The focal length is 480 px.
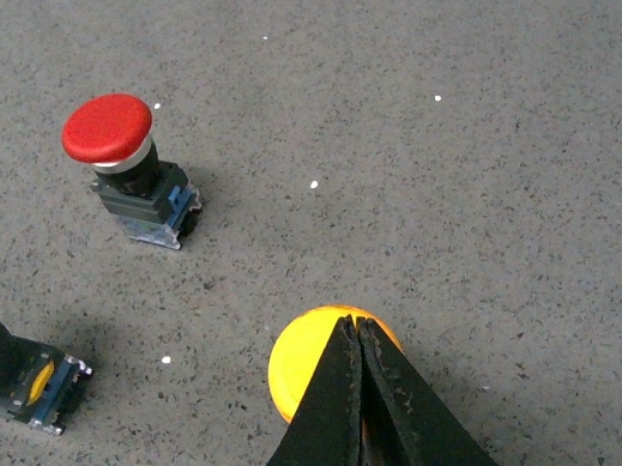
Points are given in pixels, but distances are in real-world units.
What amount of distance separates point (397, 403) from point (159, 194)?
0.178m

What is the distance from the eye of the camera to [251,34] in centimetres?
35.6

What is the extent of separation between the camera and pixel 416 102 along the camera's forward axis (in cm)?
29.8

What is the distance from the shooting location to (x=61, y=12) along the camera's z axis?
40.2cm

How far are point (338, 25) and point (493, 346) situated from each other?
25.5 cm

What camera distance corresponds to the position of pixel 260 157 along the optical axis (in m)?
0.284

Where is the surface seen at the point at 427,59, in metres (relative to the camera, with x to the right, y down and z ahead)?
(0.078, -0.117, 0.321)

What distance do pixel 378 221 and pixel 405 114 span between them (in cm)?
8.2

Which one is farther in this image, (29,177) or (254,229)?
(29,177)

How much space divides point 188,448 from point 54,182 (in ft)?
0.604

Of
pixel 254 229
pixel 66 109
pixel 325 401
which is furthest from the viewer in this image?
pixel 66 109

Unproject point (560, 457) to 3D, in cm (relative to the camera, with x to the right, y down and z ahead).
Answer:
(9.5, 8.5, 18.4)

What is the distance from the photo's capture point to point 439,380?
0.203m

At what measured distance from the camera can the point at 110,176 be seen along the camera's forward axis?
20.8 cm

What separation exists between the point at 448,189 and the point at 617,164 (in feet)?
0.301

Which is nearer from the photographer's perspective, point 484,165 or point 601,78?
point 484,165

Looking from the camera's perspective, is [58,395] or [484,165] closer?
[58,395]

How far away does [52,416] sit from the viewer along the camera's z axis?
0.196 meters

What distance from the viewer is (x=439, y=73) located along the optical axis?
311 millimetres

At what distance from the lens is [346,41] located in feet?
1.115

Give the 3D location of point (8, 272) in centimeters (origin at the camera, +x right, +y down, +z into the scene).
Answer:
(-16.3, 2.1, 25.3)

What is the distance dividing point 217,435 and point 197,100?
0.706 feet

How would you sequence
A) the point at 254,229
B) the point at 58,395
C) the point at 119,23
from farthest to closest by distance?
the point at 119,23
the point at 254,229
the point at 58,395
